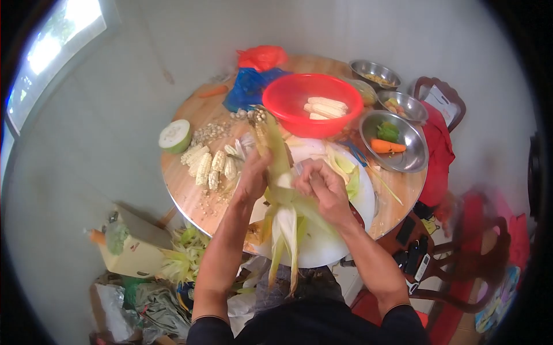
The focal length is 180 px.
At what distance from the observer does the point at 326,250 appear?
1.376 feet

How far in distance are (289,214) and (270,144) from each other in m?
0.15

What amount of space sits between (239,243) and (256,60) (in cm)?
100.8

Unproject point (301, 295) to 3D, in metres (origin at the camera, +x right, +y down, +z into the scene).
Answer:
(0.093, 0.359, 0.437)

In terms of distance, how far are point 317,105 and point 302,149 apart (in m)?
0.20

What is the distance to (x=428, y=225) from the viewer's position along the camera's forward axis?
984 mm

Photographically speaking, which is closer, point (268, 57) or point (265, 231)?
point (265, 231)

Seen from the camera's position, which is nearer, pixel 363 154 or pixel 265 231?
pixel 265 231

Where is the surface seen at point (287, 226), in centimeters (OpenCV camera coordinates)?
(3.5, 10.6, 36.2)

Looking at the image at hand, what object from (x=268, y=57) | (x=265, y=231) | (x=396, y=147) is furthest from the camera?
(x=268, y=57)

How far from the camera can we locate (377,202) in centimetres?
47.2

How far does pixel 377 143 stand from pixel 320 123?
228 millimetres

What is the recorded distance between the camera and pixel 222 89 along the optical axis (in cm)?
85.7

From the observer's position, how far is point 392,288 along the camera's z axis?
25.2 cm

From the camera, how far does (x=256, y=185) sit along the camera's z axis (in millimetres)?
354

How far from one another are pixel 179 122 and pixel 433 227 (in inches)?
75.84

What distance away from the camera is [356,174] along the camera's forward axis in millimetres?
481

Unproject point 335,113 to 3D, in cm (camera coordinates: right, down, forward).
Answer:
(23.3, -22.7, 57.7)

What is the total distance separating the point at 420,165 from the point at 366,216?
325mm

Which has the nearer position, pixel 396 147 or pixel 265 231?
pixel 265 231

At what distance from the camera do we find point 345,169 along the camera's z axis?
51.1 cm

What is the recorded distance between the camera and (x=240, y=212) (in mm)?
361

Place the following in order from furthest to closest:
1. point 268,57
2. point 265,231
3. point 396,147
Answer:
point 268,57 > point 396,147 > point 265,231
